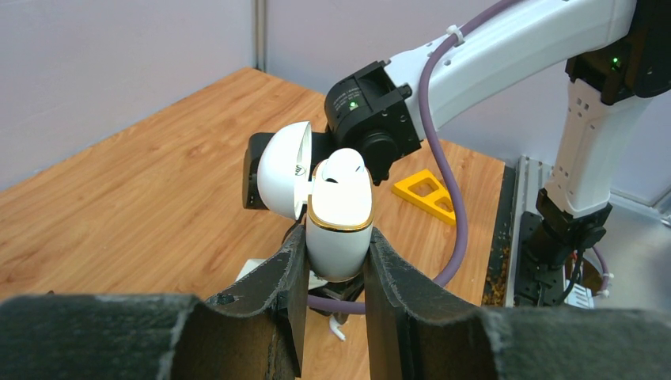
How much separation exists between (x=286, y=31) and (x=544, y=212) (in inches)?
28.69

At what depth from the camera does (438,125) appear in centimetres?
28.9

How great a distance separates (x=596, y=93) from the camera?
0.331 meters

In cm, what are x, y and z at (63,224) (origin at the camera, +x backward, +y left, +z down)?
(-48.3, 39.7, 4.5)

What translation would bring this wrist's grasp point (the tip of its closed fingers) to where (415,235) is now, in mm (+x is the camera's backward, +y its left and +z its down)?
(-421, -125, 53)

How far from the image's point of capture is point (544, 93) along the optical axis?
709 mm

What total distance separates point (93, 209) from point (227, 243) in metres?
0.211

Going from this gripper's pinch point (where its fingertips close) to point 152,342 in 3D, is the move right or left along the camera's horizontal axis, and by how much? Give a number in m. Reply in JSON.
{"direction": "left", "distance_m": 0.016}

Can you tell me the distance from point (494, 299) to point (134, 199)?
578mm

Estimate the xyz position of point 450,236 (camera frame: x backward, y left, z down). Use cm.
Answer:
(-58.0, -18.5, 7.3)

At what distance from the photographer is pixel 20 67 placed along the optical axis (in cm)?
47.3

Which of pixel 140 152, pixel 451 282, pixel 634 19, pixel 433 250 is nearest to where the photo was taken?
pixel 634 19

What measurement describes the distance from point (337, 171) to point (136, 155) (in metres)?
0.612

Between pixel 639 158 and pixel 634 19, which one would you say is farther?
pixel 639 158

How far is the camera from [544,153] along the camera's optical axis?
78.2cm

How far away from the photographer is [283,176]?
10.3cm

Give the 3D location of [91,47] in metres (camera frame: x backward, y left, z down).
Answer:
(-0.547, 0.405, -0.235)

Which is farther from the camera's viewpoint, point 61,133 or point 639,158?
point 639,158

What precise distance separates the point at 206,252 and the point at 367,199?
43.1 centimetres

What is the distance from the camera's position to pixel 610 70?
30.2 cm

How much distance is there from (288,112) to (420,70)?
1.833 feet

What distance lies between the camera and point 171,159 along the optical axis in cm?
61.5

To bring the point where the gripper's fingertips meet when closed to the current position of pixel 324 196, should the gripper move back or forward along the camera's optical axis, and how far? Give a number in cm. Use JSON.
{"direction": "back", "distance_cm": 3.8}

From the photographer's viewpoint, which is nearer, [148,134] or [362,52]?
[148,134]

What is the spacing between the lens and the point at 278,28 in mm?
883

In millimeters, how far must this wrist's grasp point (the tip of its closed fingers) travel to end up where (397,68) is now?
184

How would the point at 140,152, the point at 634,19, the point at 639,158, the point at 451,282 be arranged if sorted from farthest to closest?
the point at 639,158
the point at 140,152
the point at 451,282
the point at 634,19
